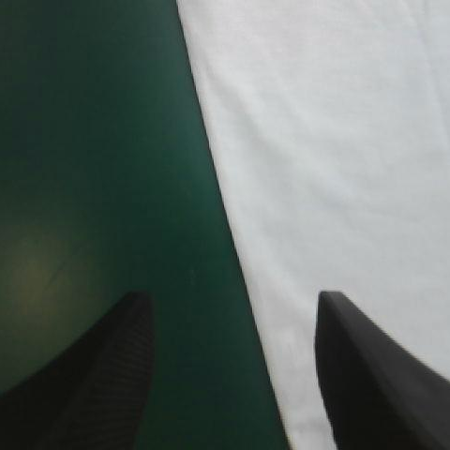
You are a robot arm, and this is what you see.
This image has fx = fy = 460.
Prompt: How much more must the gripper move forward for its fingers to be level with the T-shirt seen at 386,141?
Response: 14.3 cm or so.

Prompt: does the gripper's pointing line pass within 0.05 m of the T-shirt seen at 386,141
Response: no

